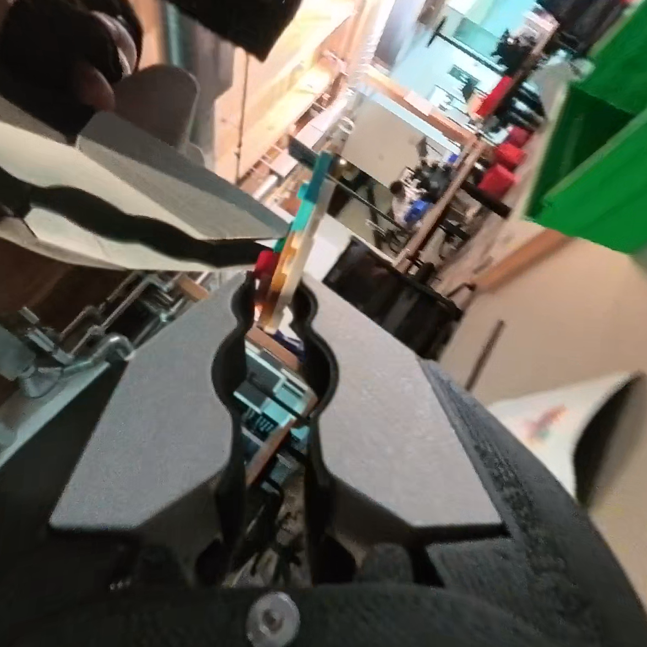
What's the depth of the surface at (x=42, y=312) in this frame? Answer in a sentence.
Relative to the camera, the surface at (x=42, y=312) sits at a depth of 4214 mm.
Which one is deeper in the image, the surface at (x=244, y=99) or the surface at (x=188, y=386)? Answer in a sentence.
As for the surface at (x=188, y=386) and the surface at (x=244, y=99), the farther away is the surface at (x=244, y=99).
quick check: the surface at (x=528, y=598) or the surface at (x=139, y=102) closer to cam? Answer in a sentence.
Of the surface at (x=528, y=598) and the surface at (x=139, y=102), the lower depth value goes to the surface at (x=528, y=598).
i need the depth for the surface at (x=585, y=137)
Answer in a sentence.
The z-distance from the camera to the surface at (x=585, y=137) is 504 mm.
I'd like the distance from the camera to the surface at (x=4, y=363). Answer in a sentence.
Along the camera's viewing axis, the surface at (x=4, y=363) is 3511 mm out.
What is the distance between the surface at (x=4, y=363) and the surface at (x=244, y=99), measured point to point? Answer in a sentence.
Measured point to point, the surface at (x=4, y=363) and the surface at (x=244, y=99) are 3616 mm apart.
